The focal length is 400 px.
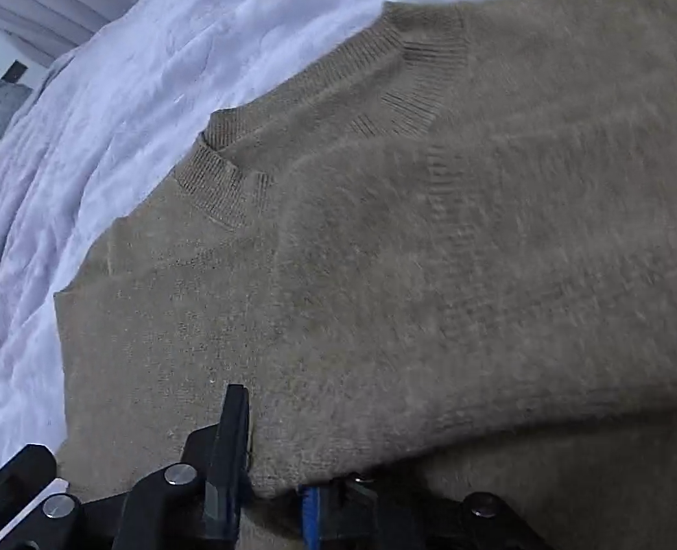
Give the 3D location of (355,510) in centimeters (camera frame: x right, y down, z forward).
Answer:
(0.5, 4.8, 7.2)

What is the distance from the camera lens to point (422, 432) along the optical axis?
7.8 centimetres

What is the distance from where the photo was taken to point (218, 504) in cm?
6.7

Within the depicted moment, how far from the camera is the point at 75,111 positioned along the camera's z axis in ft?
2.168

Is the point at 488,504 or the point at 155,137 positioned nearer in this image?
the point at 488,504

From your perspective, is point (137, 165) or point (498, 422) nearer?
point (498, 422)

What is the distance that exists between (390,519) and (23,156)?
114.8 centimetres

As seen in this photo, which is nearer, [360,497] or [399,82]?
[360,497]

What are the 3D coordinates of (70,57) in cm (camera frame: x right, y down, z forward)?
(-92.9, -82.8, 105.8)

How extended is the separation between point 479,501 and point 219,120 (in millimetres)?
195

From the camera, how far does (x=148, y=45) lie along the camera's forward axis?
1.426 ft

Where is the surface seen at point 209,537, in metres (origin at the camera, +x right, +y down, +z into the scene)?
(-0.022, 0.049, 0.060)

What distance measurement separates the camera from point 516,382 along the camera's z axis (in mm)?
75

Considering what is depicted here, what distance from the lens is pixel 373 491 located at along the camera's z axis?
7.3 centimetres

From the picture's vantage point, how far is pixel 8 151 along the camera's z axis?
82.1 centimetres

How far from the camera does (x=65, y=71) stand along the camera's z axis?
3.159 ft

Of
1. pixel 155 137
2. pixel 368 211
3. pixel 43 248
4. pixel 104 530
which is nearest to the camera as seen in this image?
pixel 104 530

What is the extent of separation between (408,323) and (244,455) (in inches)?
1.95

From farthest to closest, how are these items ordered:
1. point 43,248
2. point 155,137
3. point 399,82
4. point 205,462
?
point 43,248
point 155,137
point 399,82
point 205,462

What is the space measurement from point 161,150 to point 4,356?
373 mm

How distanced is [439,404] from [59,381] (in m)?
0.305

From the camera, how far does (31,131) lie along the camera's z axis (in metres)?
0.828

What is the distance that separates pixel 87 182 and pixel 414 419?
0.386 m
